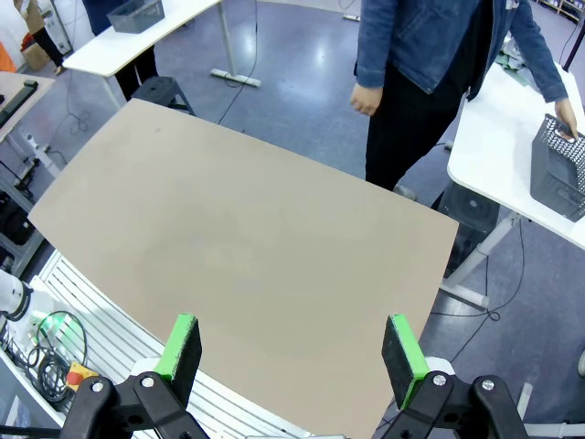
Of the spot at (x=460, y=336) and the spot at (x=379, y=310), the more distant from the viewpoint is the spot at (x=460, y=336).
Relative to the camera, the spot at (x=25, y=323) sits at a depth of 0.72m.
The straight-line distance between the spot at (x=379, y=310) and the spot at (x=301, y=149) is 1.57m.
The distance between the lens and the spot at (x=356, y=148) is 2.08m.
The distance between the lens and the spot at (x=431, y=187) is 1.89m.
